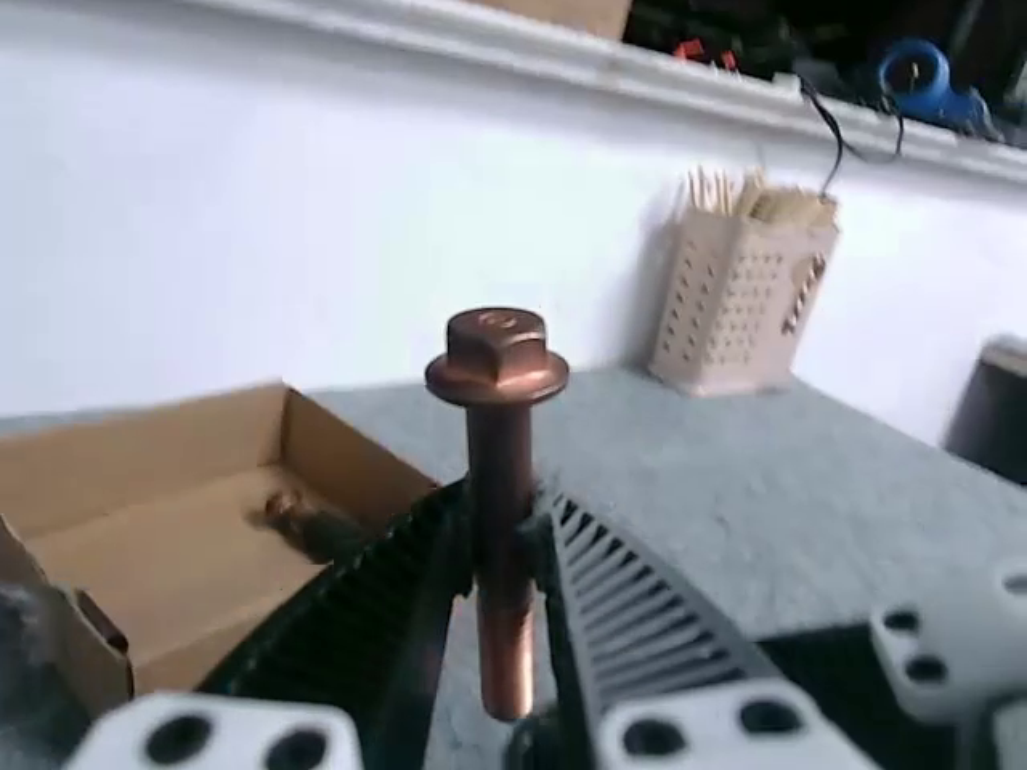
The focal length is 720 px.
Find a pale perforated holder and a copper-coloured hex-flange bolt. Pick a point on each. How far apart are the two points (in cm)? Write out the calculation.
Pale perforated holder: at (746, 276), depth: about 65.3 cm
Copper-coloured hex-flange bolt: at (498, 369), depth: about 10.3 cm
Difference across the image: about 23.5 cm
Depth difference = 65.3 - 10.3 = 55.0 cm
Total distance = sqrt(difference across the image^2 + depth difference^2) = sqrt(23.5^2 + 55.0^2) = 59.8 cm
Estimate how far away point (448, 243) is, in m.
0.54
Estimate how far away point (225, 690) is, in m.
0.08
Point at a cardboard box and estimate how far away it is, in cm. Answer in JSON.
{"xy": [125, 509], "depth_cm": 35.7}
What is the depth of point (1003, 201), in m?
1.02
